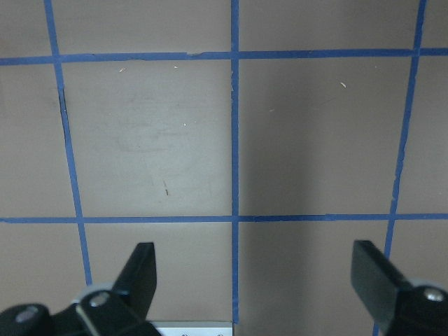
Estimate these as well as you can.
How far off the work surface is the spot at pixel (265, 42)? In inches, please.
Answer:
0.0
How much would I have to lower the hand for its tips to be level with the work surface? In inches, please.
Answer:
12.5
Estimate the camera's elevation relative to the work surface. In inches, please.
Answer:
18.1
